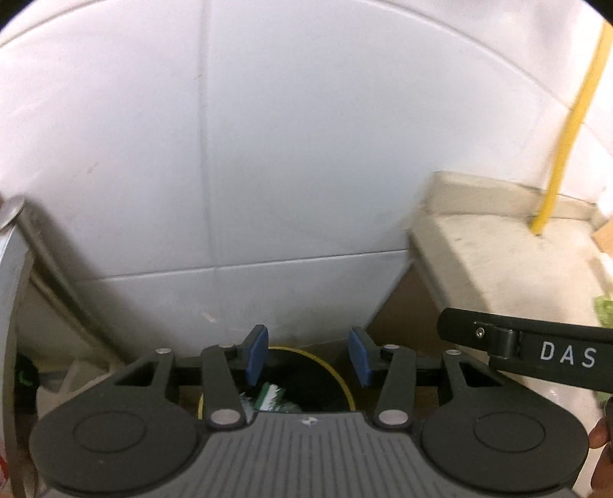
What distance separates the spot at [471, 243] from the camera?
25.0 centimeters
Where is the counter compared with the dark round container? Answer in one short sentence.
The counter is to the right of the dark round container.
What's the depth of the tiled wall @ [307, 153] in this frame?
20.4 centimeters
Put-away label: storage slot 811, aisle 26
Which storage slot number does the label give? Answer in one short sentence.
The label gives storage slot 811.
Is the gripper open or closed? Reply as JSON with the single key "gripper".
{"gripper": "open"}
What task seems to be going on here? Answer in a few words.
Possibly tidying a kitchen counter
